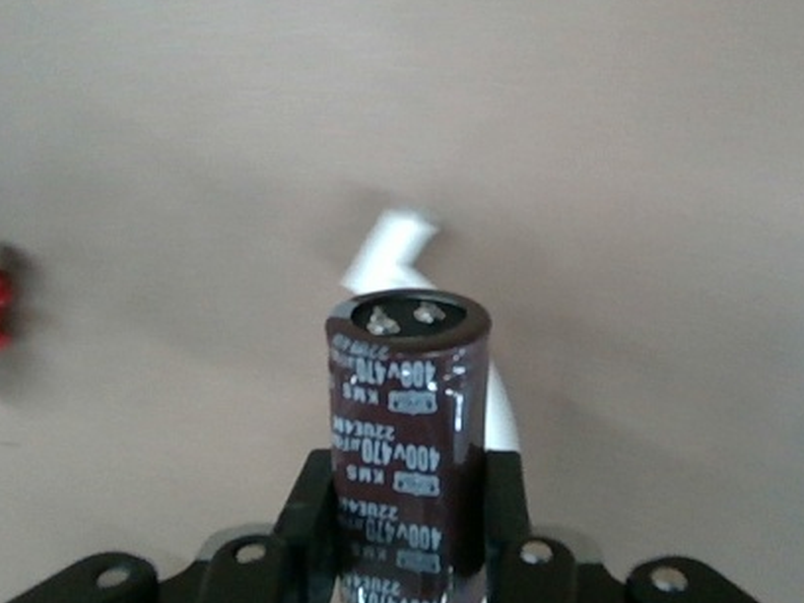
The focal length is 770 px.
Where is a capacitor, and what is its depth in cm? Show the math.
Position in the image: (406, 347)
Opposite edges: (334, 466), (483, 466)
Size in the image = 483 − 334 = 149 px
Real size ≈ 2.7 cm
Depth = focal length × real size ÷ size in the image = 770 × 2.7 ÷ 149 = 14.0 cm
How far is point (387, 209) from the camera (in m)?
0.230
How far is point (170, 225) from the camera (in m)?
0.233
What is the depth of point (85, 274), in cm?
23.5
